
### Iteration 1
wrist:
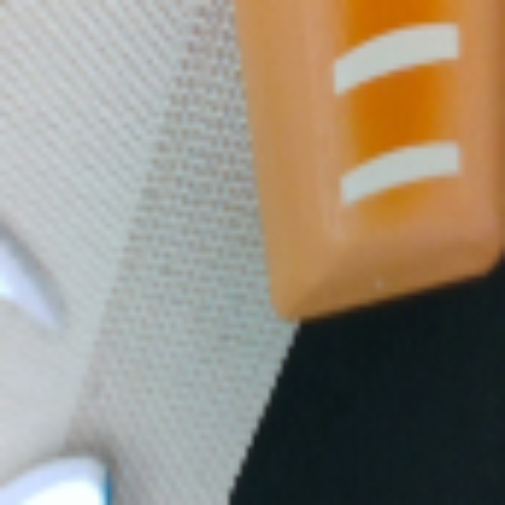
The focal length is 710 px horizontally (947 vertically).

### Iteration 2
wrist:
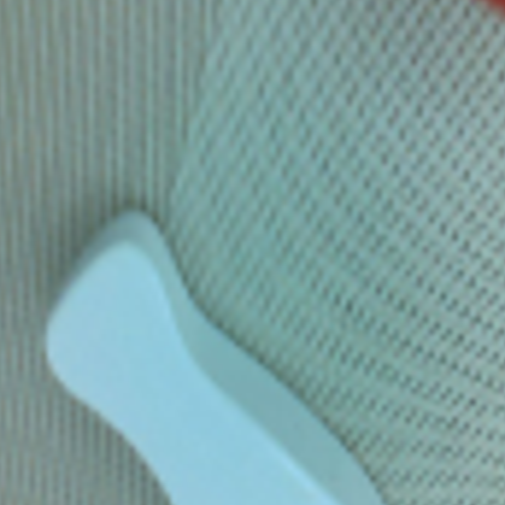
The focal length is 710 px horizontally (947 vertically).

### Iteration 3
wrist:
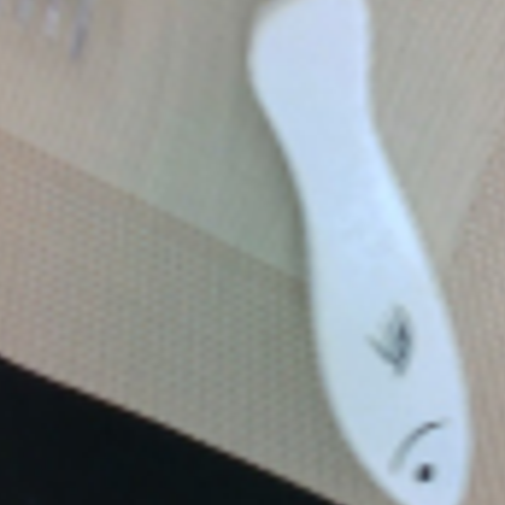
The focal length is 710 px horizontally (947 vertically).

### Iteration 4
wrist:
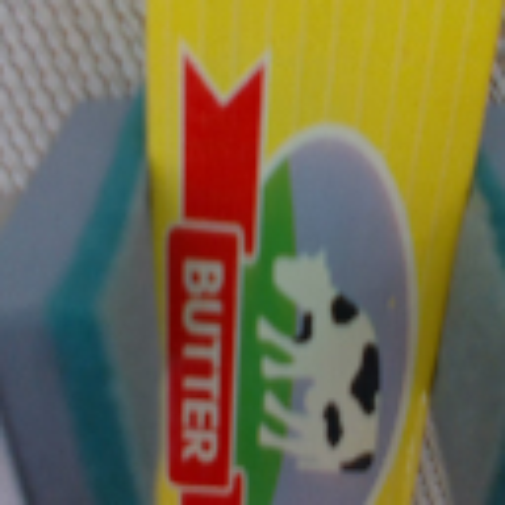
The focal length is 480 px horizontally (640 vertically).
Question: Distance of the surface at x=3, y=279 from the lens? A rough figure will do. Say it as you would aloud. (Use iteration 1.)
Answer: one hundred sixty-five millimetres

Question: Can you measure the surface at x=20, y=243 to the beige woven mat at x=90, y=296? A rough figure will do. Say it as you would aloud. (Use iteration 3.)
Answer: eighteen millimetres

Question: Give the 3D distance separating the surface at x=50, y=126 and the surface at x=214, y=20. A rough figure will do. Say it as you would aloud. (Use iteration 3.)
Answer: forty-one millimetres

